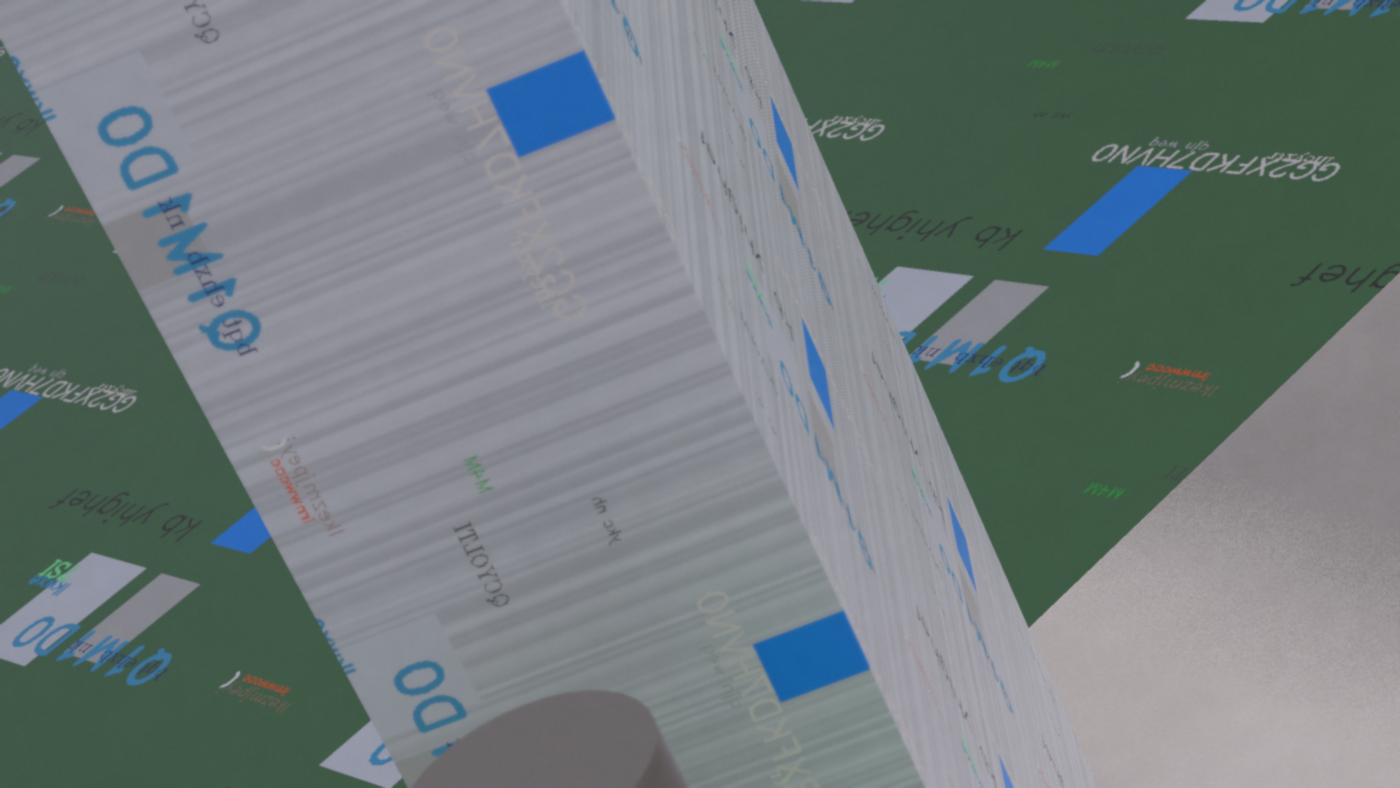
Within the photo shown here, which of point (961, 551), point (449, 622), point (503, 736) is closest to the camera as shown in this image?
point (503, 736)

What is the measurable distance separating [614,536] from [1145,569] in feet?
1.069

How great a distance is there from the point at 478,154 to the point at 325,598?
0.193ft

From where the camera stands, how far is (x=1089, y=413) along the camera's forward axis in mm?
2043

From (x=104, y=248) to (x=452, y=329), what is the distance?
2476mm

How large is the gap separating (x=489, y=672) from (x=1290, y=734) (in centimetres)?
27.2

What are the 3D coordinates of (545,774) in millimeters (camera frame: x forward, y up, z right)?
(390, -40, -16)

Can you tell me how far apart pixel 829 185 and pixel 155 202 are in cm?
21.6

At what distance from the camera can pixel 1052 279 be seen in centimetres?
219.3

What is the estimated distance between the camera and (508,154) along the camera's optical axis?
0.405 m

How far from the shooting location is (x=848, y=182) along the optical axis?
2.419 meters

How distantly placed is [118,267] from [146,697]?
673 mm

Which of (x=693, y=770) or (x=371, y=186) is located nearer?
(x=371, y=186)

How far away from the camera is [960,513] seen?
614 mm

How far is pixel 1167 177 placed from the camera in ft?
7.365

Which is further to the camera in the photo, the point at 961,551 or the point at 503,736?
the point at 961,551

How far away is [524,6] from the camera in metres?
0.397

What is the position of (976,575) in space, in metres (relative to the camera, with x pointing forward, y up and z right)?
(0.602, -0.029, 0.045)

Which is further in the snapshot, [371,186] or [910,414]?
[910,414]

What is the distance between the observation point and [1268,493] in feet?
2.440

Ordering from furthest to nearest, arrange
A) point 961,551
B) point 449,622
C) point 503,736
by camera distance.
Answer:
point 961,551
point 449,622
point 503,736

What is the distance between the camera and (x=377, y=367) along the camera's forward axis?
41.7cm

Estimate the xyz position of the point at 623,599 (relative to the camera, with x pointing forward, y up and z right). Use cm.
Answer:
(43.2, -2.4, -0.9)
